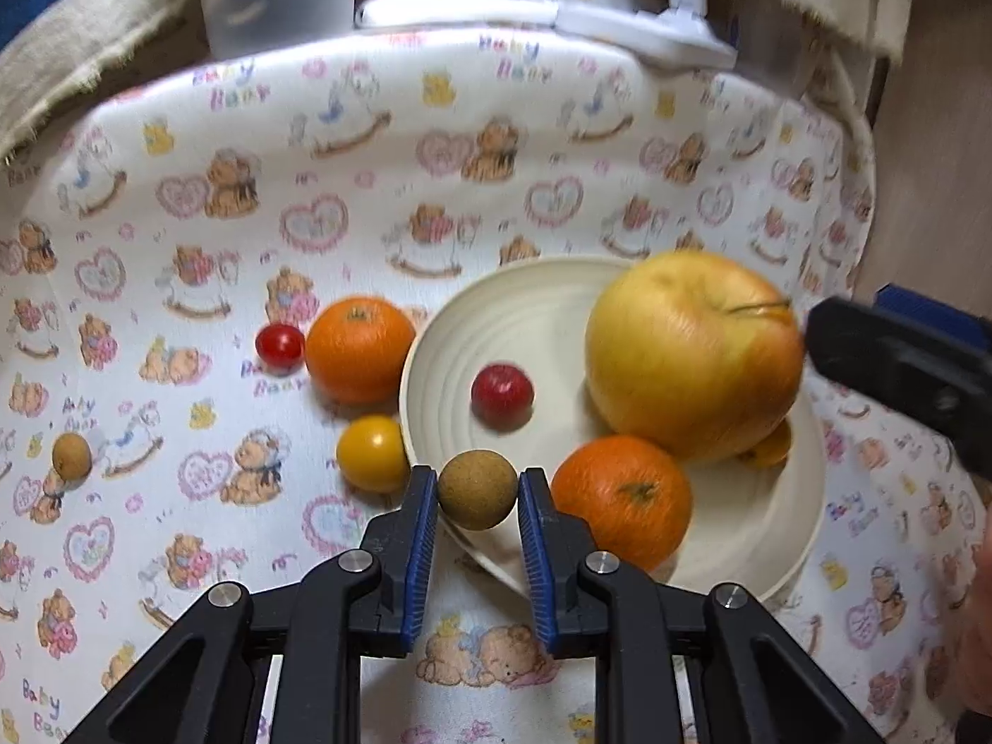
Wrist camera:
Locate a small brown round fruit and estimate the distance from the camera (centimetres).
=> (478, 492), 11.6 centimeters
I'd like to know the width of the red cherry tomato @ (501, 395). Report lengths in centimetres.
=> approximately 2.7 centimeters
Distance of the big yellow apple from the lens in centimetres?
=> approximately 12.1 centimeters
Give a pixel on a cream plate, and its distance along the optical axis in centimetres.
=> (744, 531), 14.6 centimeters
